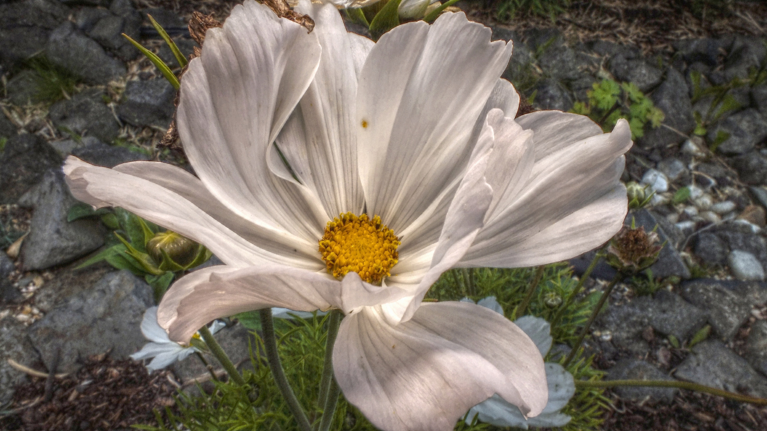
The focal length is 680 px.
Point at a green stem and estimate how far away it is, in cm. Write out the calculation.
Pixel: (329, 363)
Opposite edges: (320, 426), (335, 310)
Size in pixels = sqrt((335 - 320)**2 + (426 - 310)**2) = 117 px
Actual size ~ 2.4 cm
Distance = focal length * actual size / size in pixels = 680 * 2.4 / 117 = 13.9 cm
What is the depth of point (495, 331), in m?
0.108
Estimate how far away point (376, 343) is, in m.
0.112
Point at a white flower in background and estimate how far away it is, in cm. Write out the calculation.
Pixel: (553, 380)
Opposite edges: (527, 428), (531, 316)
Size in pixels = sqrt((531 - 527)**2 + (428 - 316)**2) = 112 px
Actual size ~ 3.0 cm
Distance = focal length * actual size / size in pixels = 680 * 3.0 / 112 = 18.2 cm
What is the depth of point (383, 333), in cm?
11.5
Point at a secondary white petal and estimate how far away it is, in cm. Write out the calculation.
Pixel: (261, 293)
Opposite edges: (159, 304), (406, 293)
Size in pixels = sqrt((406 - 159)**2 + (304 - 293)**2) = 247 px
Actual size ~ 3.6 cm
Distance = focal length * actual size / size in pixels = 680 * 3.6 / 247 = 9.9 cm
